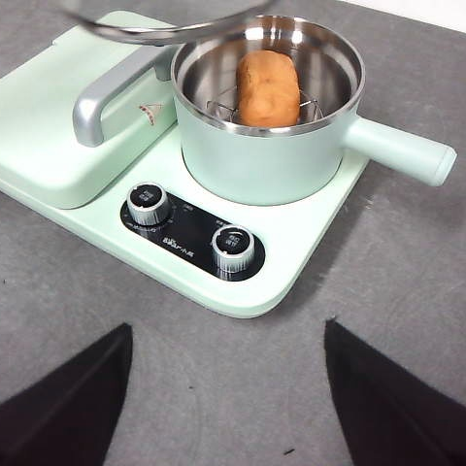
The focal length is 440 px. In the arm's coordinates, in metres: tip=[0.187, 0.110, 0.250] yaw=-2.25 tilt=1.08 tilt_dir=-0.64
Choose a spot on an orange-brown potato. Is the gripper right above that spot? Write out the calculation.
Orange-brown potato: at (269, 87)
Where the gripper would land: below the picture
Gap right in the picture ≈ 0.026 m
Gap up in the picture ≈ 0.256 m
Picture right, in the arm's axes = (cos(yaw), sin(yaw)) = (cos(-2.25), sin(-2.25)) = (-0.628, -0.778)
Picture up, in the arm's axes = (-sin(yaw), cos(yaw)) = (0.778, -0.628)
Move = gap right × picture right + gap up × picture up = 0.026 × (-0.628, -0.778) + 0.256 × (0.778, -0.628) = (0.183, -0.181) m
Target = tip + move = (0.187, 0.110) + (0.183, -0.181) = (0.370, -0.071) m
Length of the move = √(0.183² + (-0.181)²) = 0.257 m
Lined up (within 0.02 m)? 0.257 ≥ 0.02, so no
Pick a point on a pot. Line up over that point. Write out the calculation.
Pot: at (267, 146)
Where the gripper would land: below the picture
Gap right in the picture ≈ 0.022 m
Gap up in the picture ≈ 0.202 m
Picture right, in the arm's axes = (cos(yaw), sin(yaw)) = (cos(-2.25), sin(-2.25)) = (-0.628, -0.778)
Picture up, in the arm's axes = (-sin(yaw), cos(yaw)) = (0.778, -0.628)
Move = gap right × picture right + gap up × picture up = 0.022 × (-0.628, -0.778) + 0.202 × (0.778, -0.628) = (0.143, -0.144) m
Target = tip + move = (0.187, 0.110) + (0.143, -0.144) = (0.330, -0.034) m
Length of the move = √(0.143² + (-0.144)²) = 0.203 m
Already lined up (within 0.02 m)? 0.203 ≥ 0.02, so no
